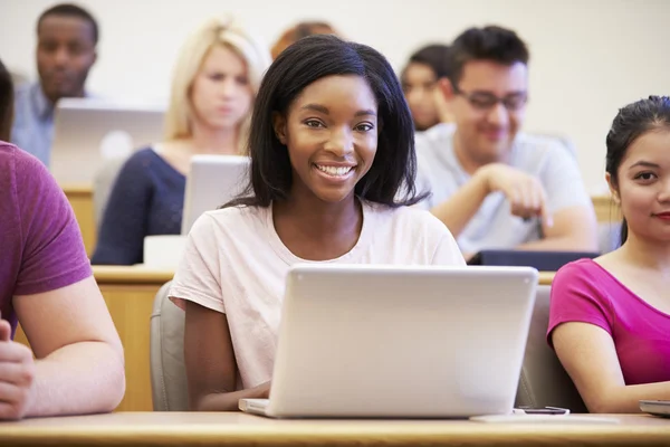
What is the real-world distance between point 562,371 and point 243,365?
526 millimetres

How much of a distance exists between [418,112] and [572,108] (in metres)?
2.24

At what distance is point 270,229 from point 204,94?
90.1 inches

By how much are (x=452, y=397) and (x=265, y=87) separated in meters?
0.89

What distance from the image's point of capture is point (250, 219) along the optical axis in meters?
2.59

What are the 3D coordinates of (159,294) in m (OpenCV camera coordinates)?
(-0.27, 0.11, 2.72)

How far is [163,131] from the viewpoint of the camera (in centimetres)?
547

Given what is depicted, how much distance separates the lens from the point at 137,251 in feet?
14.1

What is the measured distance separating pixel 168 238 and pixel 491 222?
129cm

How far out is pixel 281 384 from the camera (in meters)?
1.76

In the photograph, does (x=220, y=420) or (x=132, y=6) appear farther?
(x=132, y=6)

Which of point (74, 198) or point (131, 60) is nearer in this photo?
point (74, 198)

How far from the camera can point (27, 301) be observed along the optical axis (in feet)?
6.48

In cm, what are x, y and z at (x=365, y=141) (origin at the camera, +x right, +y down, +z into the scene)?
(4, -12, 249)

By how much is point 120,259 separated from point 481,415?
249cm

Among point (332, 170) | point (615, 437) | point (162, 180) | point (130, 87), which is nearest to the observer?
point (615, 437)

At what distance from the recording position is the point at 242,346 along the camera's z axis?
2.46m

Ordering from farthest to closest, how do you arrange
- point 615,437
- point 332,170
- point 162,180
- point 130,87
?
point 130,87, point 162,180, point 332,170, point 615,437

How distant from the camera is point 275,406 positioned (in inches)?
69.7

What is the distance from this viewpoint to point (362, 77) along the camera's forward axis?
2.52 m

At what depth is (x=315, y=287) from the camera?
67.5 inches

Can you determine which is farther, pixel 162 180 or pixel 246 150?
pixel 162 180

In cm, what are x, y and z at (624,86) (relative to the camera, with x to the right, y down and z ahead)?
(159, -75, 959)
